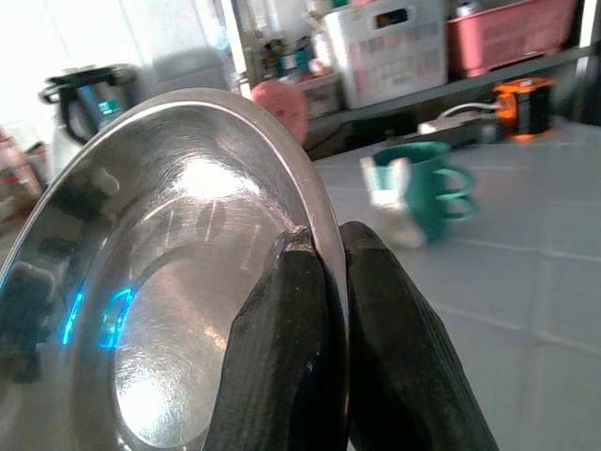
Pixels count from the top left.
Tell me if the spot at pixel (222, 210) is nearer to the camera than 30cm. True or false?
True.
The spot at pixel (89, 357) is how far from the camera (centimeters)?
16.2
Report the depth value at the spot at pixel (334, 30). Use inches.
29.8
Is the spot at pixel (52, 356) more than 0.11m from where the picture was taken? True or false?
True.
